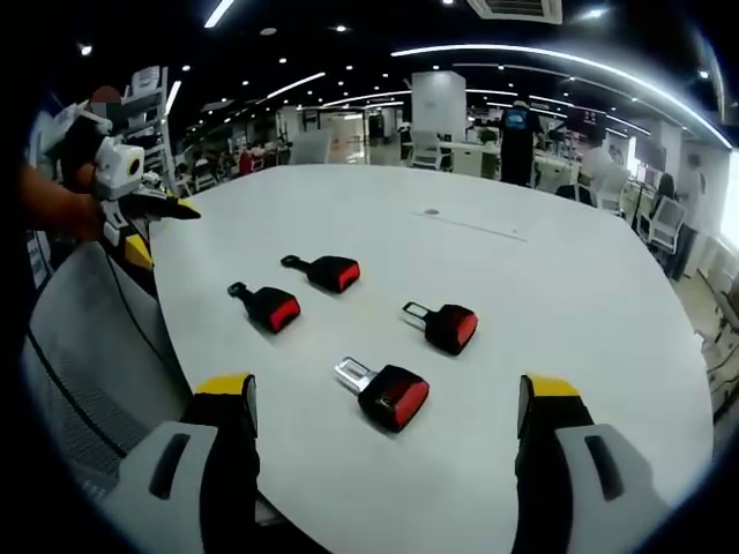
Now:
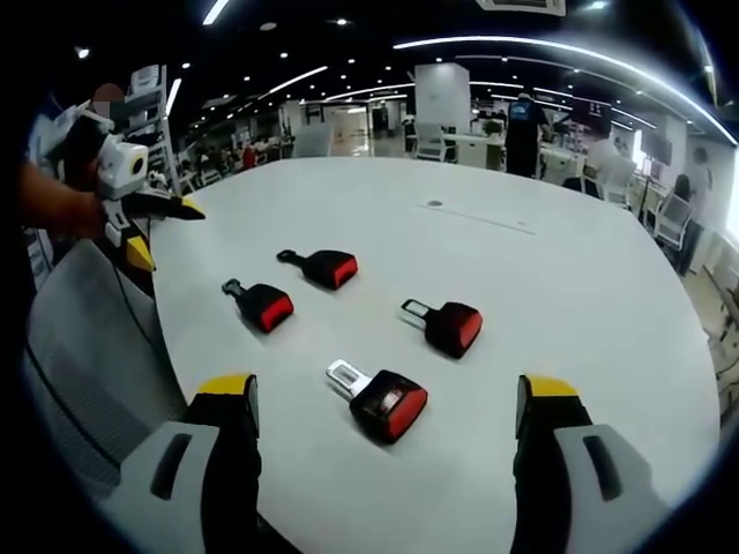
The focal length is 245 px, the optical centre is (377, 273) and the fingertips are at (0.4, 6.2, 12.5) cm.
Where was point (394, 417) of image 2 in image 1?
[399, 407]
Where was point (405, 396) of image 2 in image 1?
[409, 388]
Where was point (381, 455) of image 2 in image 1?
[386, 444]
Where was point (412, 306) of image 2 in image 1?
[413, 308]
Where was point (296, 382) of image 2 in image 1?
[305, 379]
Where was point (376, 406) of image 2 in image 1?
[384, 397]
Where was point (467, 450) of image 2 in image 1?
[465, 439]
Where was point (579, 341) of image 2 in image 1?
[570, 341]
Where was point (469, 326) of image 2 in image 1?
[465, 326]
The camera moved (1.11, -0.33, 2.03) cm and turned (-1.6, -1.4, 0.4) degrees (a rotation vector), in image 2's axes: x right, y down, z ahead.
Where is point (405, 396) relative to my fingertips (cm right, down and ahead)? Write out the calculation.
Match in image 1: (409, 388)
Lens distortion: too large to triangulate
Depth ≈ 16.8 cm
Right of the camera ≈ 2.2 cm
Down from the camera ≈ 9.3 cm
Offset = (right, down, depth) − fingertips = (2.2, 9.3, 16.8) − (0.4, 6.2, 12.5) = (1.8, 3.1, 4.3) cm
Would closing now pinch that exact spot? no
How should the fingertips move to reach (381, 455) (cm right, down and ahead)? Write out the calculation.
Match in image 1: (386, 444)
Lens distortion: too large to triangulate
Depth ≈ 15.3 cm
Right of the camera ≈ 0.3 cm
Down from the camera ≈ 14.3 cm
Offset = (right, down, depth) − fingertips = (0.3, 14.3, 15.3) − (0.4, 6.2, 12.5) = (-0.1, 8.1, 2.8) cm
Would closing now pinch that exact spot? no
